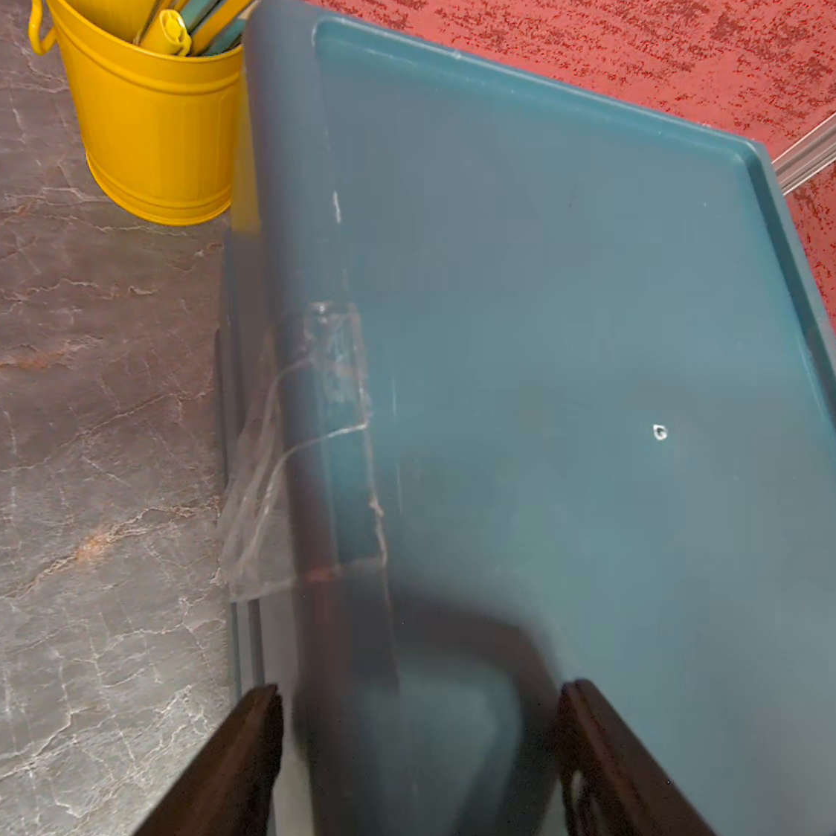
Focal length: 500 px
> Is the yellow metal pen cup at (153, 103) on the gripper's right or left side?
left
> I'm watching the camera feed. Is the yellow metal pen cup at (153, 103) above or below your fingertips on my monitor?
above
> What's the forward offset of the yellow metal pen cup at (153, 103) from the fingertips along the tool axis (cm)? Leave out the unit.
22.2
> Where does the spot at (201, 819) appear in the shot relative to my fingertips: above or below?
below
